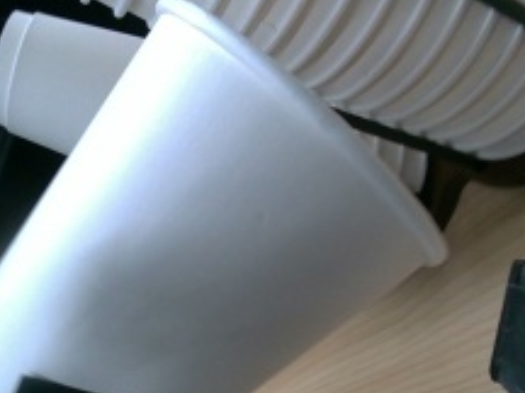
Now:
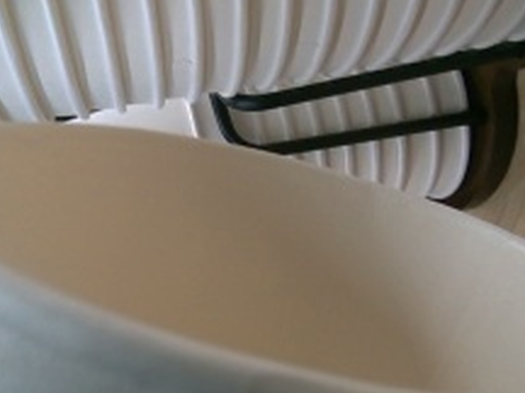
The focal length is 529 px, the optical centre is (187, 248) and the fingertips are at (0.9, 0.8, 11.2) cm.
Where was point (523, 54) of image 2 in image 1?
[480, 170]
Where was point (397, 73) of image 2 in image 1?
[392, 134]
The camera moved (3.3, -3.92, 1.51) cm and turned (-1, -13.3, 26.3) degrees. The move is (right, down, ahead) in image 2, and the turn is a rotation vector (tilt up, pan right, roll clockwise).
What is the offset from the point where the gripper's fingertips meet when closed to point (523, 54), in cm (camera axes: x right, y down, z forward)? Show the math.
Match in image 1: (480, 170)
Lens distortion: small
Without the rotation = (480, 170) rotated by (1, 13.3, -26.3) degrees = (581, -27)
Shift in y = -27 - 54 = -81 px
Pixels from centre = -27 - 248 = -275 px
Depth = (focal length × move down - pixels from centre × move ahead) / shift = (529 × (-3.92) - (-275) × 1.51) / (-81) = (-2073.68 - (-415.25)) / (-81) = -1658.43 / (-81) = 20.5 cm
Right of the camera ≈ 13.2 cm
Down from the camera ≈ -7.6 cm
Offset = (right, down, depth) - fingertips = (13.2, -7.6, 20.5) - (0.9, 0.8, 11.2) = (12.3, -8.4, 9.3) cm
If I closed now, would that point be between the fingertips? no
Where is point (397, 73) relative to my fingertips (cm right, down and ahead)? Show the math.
Match in image 1: (392, 134)
Lens distortion: small
Without the rotation = (392, 134) rotated by (1, 13.3, -26.3) degrees = (460, -7)
Shift in y = -7 - 73 = -80 px
Pixels from centre = -7 - 248 = -255 px
Depth = (focal length × move down - pixels from centre × move ahead) / shift = (529 × (-3.92) - (-255) × 1.51) / (-80) = (-2073.68 - (-385.05)) / (-80) = -1688.63 / (-80) = 21.1 cm
Right of the camera = (x - centre x) × depth / focal length = (397 - 187) × 21.1 / 529 = 8.4 cm
Down from the camera = (y - centre y) × depth / focal length = (73 - 248) × 21.1 / 529 = -7.0 cm
Offset = (right, down, depth) - fingertips = (8.4, -7.0, 21.1) - (0.9, 0.8, 11.2) = (7.5, -7.8, 9.9) cm
If I closed now, would that point be between the fingertips? no
